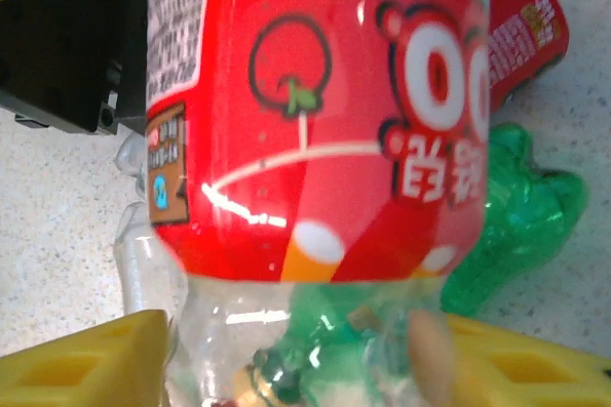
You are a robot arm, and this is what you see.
Drawing a vertical line through the red-labelled bottle at x=313, y=107, how many of the green bottle at x=513, y=219 and the red-labelled bottle at x=313, y=107 lie strictly to its right in the picture: one or none?
one
If this picture were rotated 90 degrees counterclockwise, which of the red-labelled bottle at x=313, y=107 or the green bottle at x=513, y=219 would be further left?
the red-labelled bottle
Filling the blank in 'the green bottle at x=513, y=219 is to the ___ of the red-labelled bottle at x=313, y=107', which word makes it false, right or left?
left
